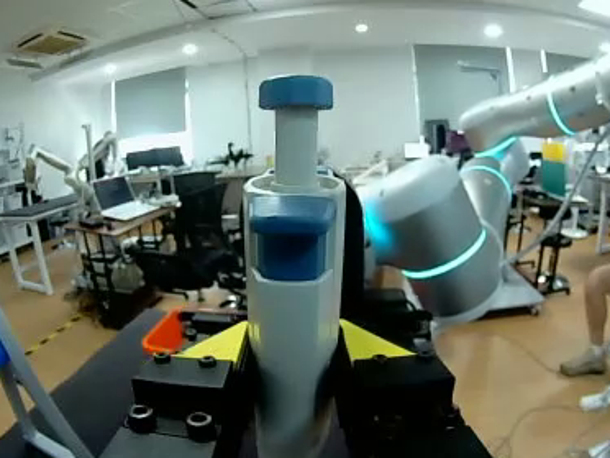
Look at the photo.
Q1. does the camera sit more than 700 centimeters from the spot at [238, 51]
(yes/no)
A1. No.

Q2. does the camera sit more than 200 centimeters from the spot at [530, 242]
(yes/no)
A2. Yes.

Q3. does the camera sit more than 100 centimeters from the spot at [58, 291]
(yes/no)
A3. Yes.

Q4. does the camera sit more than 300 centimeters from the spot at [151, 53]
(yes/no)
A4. Yes.

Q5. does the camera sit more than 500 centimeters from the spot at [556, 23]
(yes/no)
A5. No.

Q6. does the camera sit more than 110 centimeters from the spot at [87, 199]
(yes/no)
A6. Yes.

